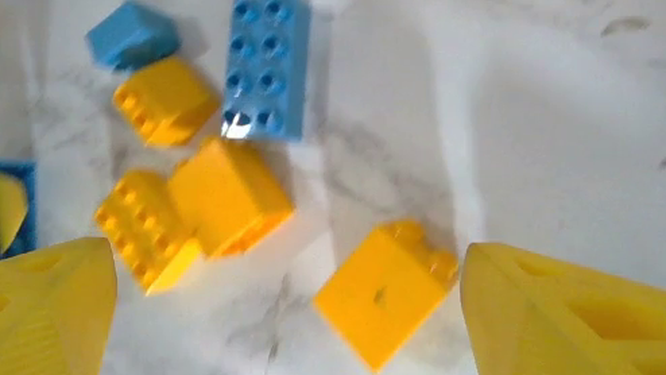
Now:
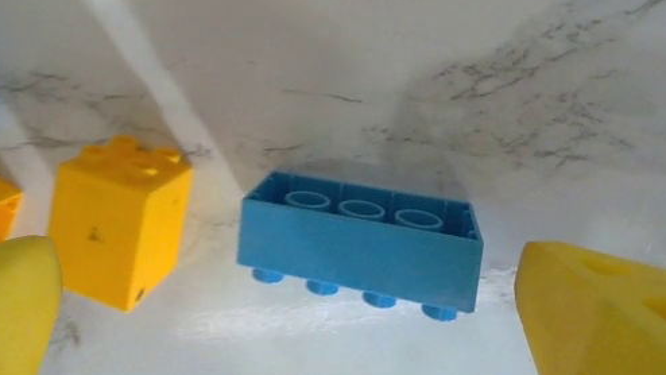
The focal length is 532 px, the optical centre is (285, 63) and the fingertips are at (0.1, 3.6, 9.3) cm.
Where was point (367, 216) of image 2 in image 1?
out of view
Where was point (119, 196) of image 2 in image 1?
[420, 279]
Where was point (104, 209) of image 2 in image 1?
[400, 282]
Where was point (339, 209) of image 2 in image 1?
out of view
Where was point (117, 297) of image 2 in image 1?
[373, 357]
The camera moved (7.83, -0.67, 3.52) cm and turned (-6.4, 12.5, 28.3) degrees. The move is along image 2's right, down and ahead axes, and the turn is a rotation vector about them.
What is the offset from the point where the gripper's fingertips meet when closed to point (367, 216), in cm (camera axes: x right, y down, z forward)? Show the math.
In image 1: out of view, so can't triangulate
Depth by eye ≈ 14.6 cm
Right of the camera = (x - centre x) · depth / focal length = (367 - 285) · 14.6 / 532 = 2.3 cm
Down from the camera = (y - centre y) · depth / focal length = (216 - 63) · 14.6 / 532 = 4.2 cm
Offset = (right, down, depth) - fingertips = (2.3, 4.2, 14.6) - (0.1, 3.6, 9.3) = (2.2, 0.6, 5.3) cm
Would closing now pinch that exact spot? no
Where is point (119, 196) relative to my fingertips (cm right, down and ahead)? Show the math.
In image 1: (420, 279)
Lens distortion: small
Without the rotation = (420, 279) rotated by (6.4, -12.5, -28.3) degrees = (368, 151)
Disparity in x = 368 - 119 = 249 px
Pixels from centre = 368 - 285 = 83 px
Depth = (focal length · move right - pixels from centre · move ahead) / disparity = (532 · 7.83 - 83 · 3.52) / 249 = (4165.56 - 292.16) / 249 = 3873.4 / 249 = 15.6 cm
Right of the camera = (x - centre x) · depth / focal length = (119 - 285) · 15.6 / 532 = -4.9 cm
Down from the camera = (y - centre y) · depth / focal length = (196 - 63) · 15.6 / 532 = 3.9 cm
Offset = (right, down, depth) - fingertips = (-4.9, 3.9, 15.6) - (0.1, 3.6, 9.3) = (-5.0, 0.3, 6.3) cm
Would closing now pinch that exact spot? no
